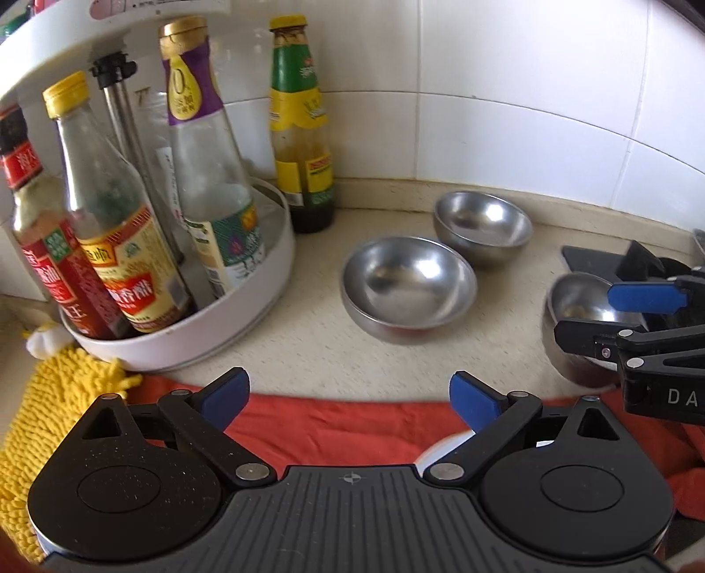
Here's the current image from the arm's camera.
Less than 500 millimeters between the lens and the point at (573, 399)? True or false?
True
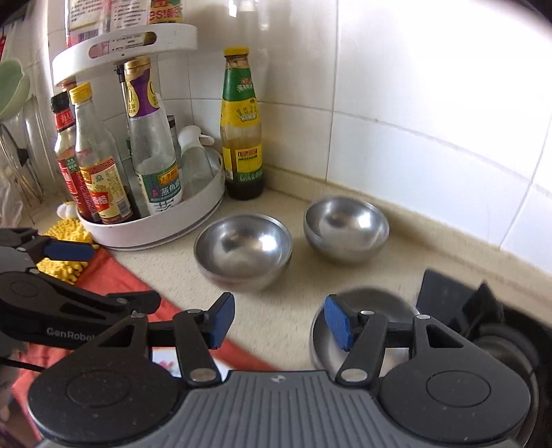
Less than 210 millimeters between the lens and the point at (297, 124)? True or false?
False
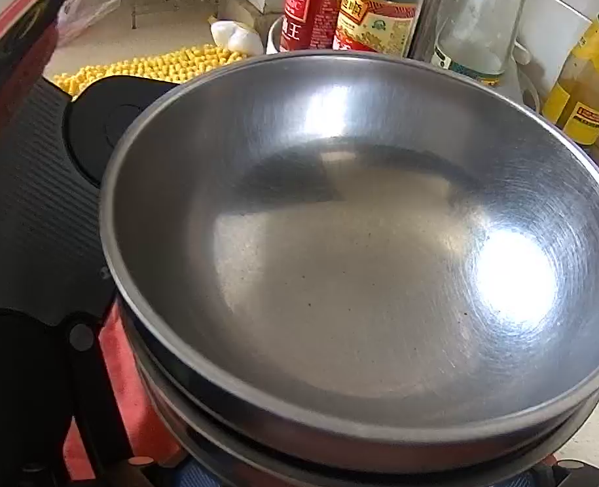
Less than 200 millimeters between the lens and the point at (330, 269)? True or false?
True
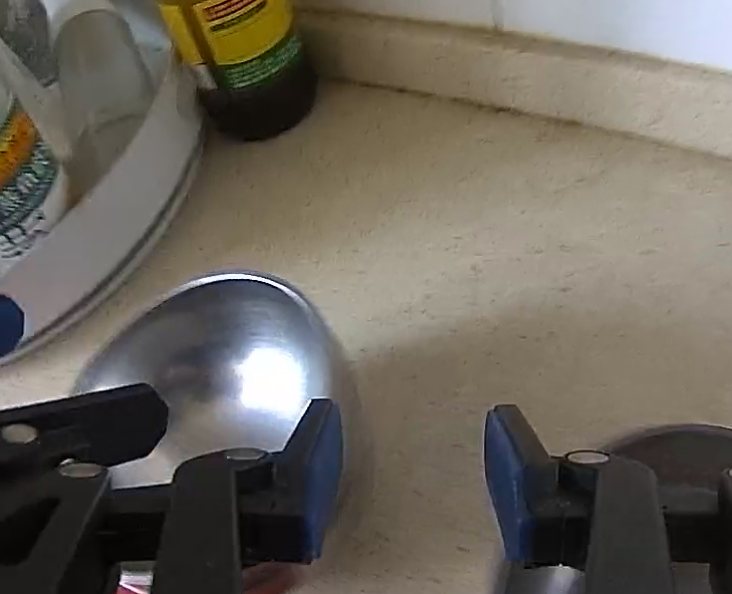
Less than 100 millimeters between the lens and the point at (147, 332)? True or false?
False
